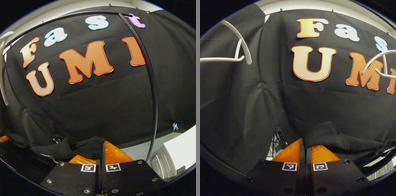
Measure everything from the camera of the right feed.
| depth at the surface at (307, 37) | 57.5 centimeters |
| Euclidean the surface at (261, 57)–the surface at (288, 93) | 45.7 centimeters |
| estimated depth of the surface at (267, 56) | 67.2 centimeters |
